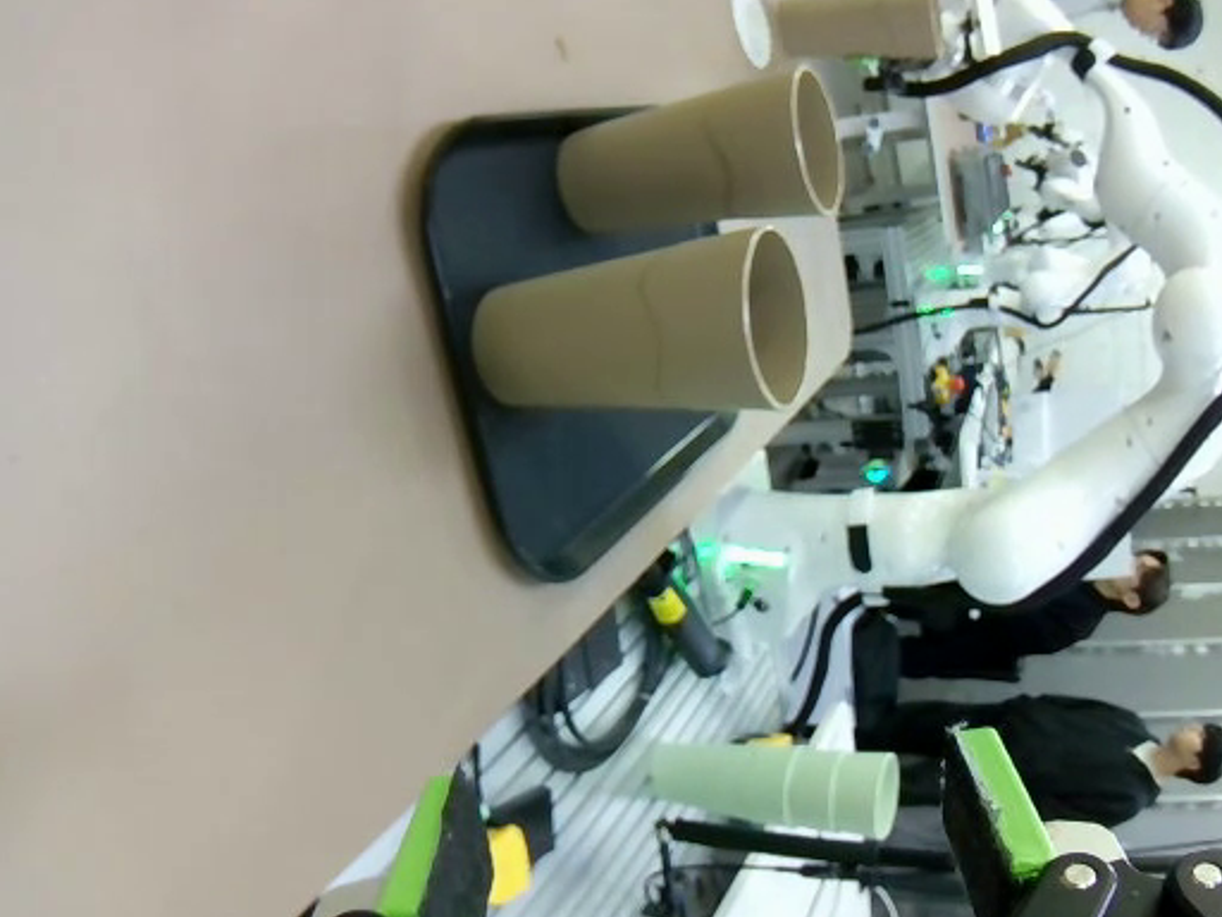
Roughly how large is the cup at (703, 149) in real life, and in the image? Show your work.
True span: about 16.7 cm
Edges: (560, 161), (836, 139)
Span in pixels = sqrt((836 - 560)^2 + (161 - 139)^2) = 277 px
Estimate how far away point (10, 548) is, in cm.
22.5
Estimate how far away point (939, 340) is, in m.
2.345
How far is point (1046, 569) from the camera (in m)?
0.836
